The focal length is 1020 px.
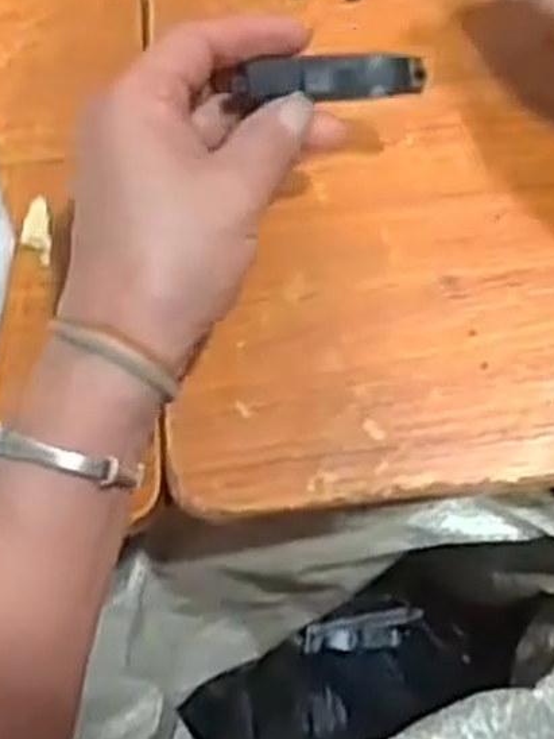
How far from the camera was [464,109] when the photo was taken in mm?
444

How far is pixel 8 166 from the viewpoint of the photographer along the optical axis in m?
0.451

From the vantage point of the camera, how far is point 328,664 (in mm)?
663

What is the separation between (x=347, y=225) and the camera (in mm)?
437

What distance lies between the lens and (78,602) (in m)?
0.353

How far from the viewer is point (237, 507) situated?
411mm

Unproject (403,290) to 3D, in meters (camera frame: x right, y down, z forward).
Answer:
(0.053, -0.034, 0.426)

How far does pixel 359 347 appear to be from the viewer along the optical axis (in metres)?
0.423

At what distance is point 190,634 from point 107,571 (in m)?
0.246

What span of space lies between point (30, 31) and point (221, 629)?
33.6 cm

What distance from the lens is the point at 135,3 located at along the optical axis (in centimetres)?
46.9

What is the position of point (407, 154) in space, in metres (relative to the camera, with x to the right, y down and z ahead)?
(0.058, -0.095, 0.441)

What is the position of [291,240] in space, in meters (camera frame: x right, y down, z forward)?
(0.007, -0.056, 0.438)

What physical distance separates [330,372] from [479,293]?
0.072 m

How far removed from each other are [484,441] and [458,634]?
11.06 inches

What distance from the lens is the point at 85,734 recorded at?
0.529 meters
